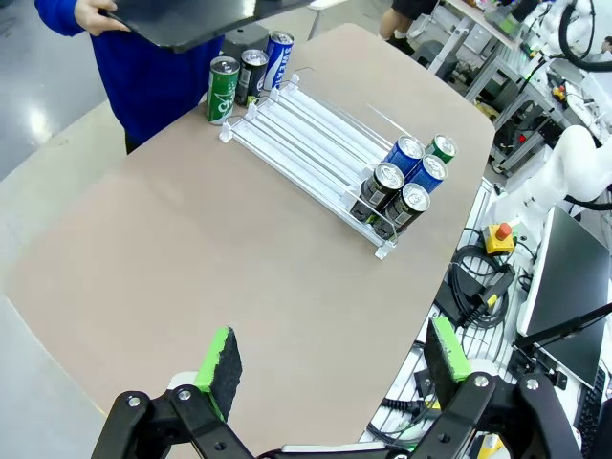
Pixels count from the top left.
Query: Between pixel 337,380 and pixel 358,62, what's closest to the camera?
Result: pixel 337,380
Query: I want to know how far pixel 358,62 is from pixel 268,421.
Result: 88.2 centimetres
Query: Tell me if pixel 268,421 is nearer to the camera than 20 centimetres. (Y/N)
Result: N
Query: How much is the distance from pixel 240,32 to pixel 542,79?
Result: 191.7 centimetres
